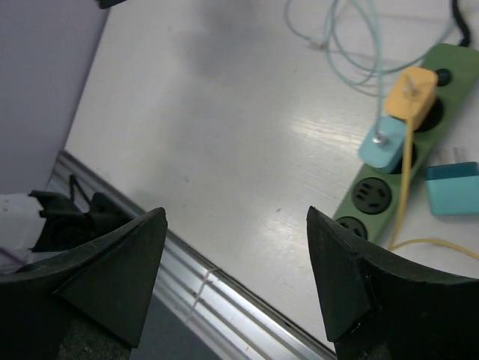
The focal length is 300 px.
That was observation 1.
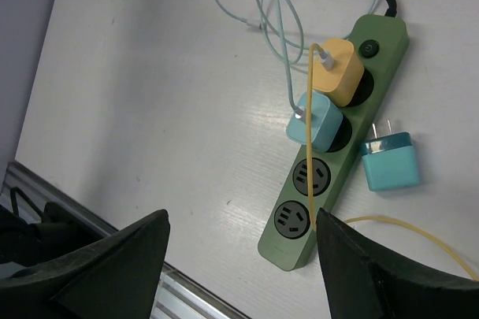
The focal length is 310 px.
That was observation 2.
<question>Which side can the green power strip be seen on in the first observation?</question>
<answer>right</answer>
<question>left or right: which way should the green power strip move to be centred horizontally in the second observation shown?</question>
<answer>left</answer>
